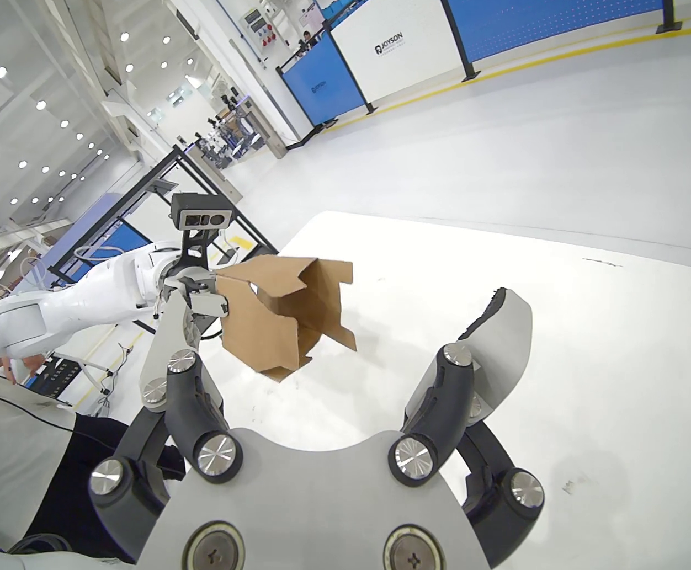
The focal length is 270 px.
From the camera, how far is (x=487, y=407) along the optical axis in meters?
0.082

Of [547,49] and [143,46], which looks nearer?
[547,49]

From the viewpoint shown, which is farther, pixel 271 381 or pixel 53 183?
pixel 53 183

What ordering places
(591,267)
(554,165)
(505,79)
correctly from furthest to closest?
1. (505,79)
2. (554,165)
3. (591,267)

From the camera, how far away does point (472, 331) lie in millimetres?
90

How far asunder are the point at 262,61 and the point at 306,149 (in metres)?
1.212

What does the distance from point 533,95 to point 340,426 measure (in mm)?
2274

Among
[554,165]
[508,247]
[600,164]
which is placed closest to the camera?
[508,247]

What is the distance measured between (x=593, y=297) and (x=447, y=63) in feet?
9.494

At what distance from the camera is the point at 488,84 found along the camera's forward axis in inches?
81.47

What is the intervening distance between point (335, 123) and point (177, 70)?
9.691 feet

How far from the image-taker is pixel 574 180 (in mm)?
1119

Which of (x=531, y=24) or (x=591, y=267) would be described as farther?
(x=531, y=24)

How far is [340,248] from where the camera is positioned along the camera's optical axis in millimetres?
591

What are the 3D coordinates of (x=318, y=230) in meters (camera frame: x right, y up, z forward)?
(-0.084, 0.143, 0.708)

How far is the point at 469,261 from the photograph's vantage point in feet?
1.247

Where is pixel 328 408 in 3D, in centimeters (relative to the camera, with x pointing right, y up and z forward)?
(-2.7, -16.7, 35.9)

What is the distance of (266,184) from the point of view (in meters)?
3.885

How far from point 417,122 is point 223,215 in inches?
103.93

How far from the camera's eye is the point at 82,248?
3.367 ft

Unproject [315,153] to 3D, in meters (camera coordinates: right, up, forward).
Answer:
(-0.448, 1.811, 3.550)

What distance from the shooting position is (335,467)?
0.058 metres

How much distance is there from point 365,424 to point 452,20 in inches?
114.60
